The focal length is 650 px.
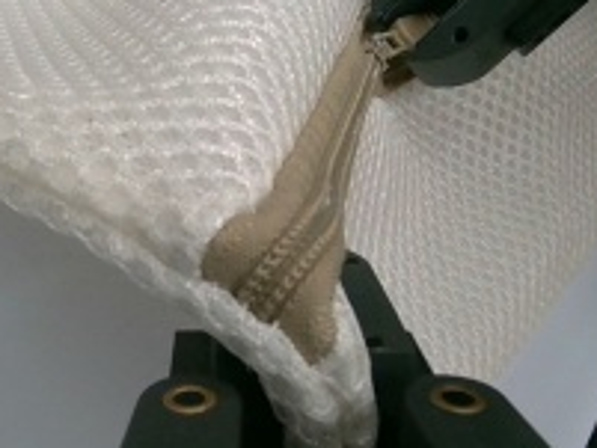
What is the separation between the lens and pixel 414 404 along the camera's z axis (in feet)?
0.219

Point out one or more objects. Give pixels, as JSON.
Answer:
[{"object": "beige zipper", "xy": [319, 197]}]

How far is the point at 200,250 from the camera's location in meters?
0.076

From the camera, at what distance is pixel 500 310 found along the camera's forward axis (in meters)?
0.168

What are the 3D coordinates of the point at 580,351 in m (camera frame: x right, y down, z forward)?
(0.075, 0.035, 0.181)

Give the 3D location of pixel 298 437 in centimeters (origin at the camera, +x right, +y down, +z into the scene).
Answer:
(0.0, 2.6, 7.6)

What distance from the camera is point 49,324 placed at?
12.1 centimetres

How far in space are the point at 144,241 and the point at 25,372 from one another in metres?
0.056

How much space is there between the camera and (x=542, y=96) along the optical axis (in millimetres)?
204

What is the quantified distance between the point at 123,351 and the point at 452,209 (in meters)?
0.094

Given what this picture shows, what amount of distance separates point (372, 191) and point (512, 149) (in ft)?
0.175

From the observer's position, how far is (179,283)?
0.077m

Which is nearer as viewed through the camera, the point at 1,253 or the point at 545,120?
the point at 1,253

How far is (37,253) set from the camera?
0.127 meters

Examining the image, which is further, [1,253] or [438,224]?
[438,224]

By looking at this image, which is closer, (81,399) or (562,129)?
(81,399)

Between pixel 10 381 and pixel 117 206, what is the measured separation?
0.057 m

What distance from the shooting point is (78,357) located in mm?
120
